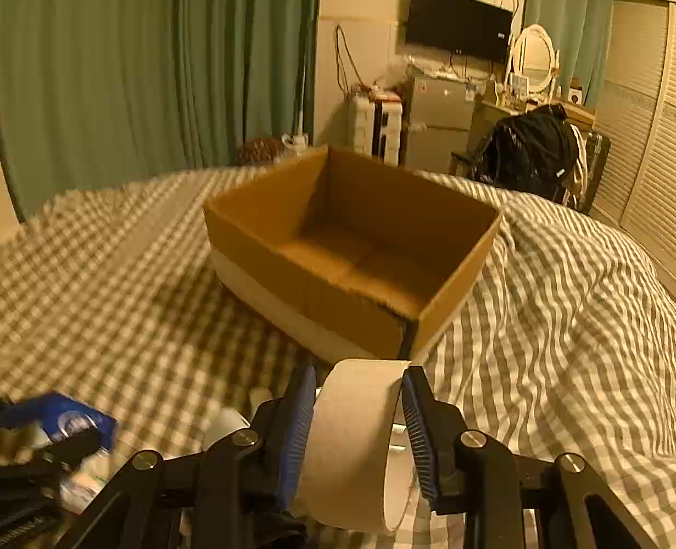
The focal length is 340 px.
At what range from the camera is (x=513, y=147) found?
1197 millimetres

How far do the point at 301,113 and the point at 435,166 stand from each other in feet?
3.226

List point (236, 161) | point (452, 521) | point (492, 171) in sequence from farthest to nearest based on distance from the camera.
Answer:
point (236, 161), point (492, 171), point (452, 521)

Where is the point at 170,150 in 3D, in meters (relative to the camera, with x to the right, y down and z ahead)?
(-1.133, -0.831, 1.969)

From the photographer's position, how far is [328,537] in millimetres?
163

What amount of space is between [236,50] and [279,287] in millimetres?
2283

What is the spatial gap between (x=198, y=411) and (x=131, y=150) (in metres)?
1.603

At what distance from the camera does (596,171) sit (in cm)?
199.7

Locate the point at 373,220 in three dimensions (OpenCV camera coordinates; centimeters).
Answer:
(4.4, -6.6, 41.5)

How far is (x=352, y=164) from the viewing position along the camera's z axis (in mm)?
394

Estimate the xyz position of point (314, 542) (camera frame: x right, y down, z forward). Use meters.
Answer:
(-0.018, 0.167, 0.163)

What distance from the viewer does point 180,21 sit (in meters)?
1.562

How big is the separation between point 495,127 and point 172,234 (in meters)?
1.338

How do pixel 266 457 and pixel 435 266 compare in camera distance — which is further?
pixel 435 266

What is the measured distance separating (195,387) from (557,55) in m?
2.903

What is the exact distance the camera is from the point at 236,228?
266mm

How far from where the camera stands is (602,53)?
1.693 meters

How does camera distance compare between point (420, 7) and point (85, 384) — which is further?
point (420, 7)

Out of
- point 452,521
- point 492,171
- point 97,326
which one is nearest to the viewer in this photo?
point 452,521

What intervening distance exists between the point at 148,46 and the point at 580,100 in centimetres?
308.8

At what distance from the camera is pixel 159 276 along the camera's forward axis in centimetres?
36.8

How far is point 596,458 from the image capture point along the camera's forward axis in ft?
0.470

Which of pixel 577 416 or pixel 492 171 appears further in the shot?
pixel 492 171
